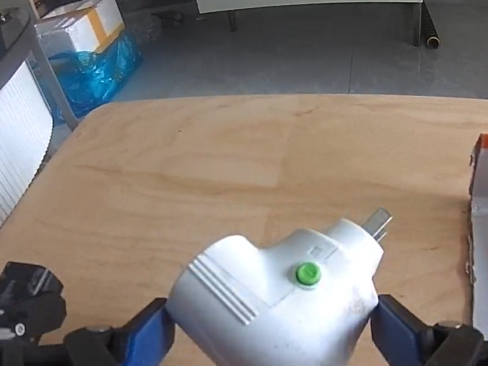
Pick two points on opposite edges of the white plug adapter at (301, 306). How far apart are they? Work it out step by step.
Physical size: about 5.2 cm
Edges: (193, 258), (360, 333)
Apparent size = sqrt((360 - 193)^2 + (333 - 258)^2) = 183 px
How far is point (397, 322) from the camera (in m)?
0.108
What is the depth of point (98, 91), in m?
1.175
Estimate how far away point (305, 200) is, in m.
0.291
